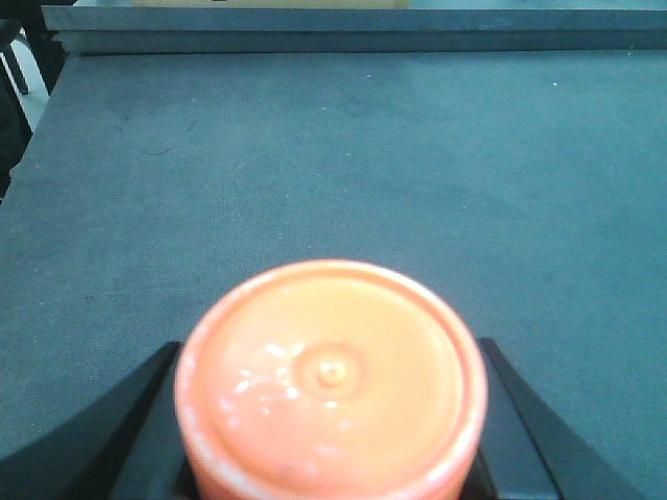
Input: Find the distance between the point at [248, 213] and the orange cylinder located at [331, 374]. Report lengths in millimeters.
Output: Around 538 mm.
Input: What's the camera depth reading for the point at [540, 218] in millimeters?
Output: Around 641 mm.
Input: Which is farther out, the orange cylinder located at [331, 374] or the point at [113, 164]?
Output: The point at [113, 164].
Input: What's the camera depth reading for the point at [326, 126] in millimeters?
Output: Around 747 mm.
Input: Which is closer to where the photo was taken from, the point at [317, 71] or the point at [248, 213]?
Output: The point at [248, 213].
Input: Could you estimate how far the point at [589, 104] is from the camera in millimeters?
Output: Around 837 mm.
Input: Tell me how far into the scene the point at [424, 106] sits, measured from the camera. Report lengths in millimeters.
Output: Around 802 mm.
